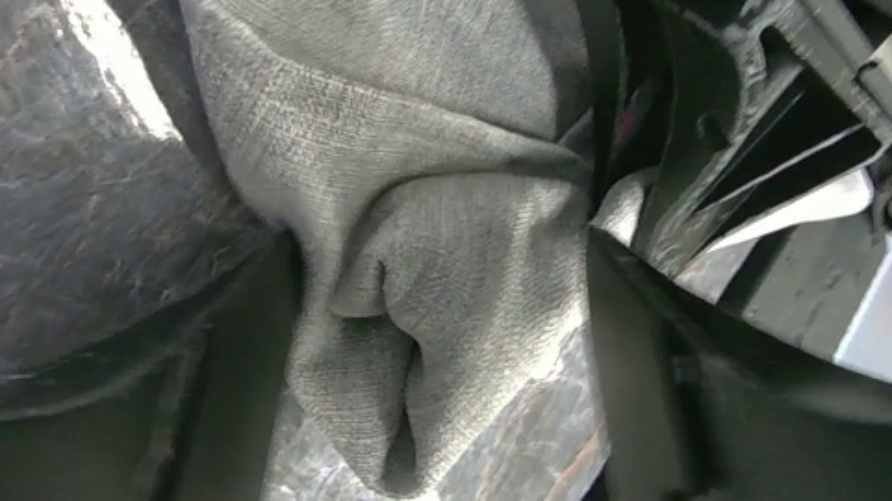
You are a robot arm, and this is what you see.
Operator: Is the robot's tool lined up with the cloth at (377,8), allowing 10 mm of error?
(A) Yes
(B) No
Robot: B
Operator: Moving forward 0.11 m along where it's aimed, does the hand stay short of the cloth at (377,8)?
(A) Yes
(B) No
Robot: B
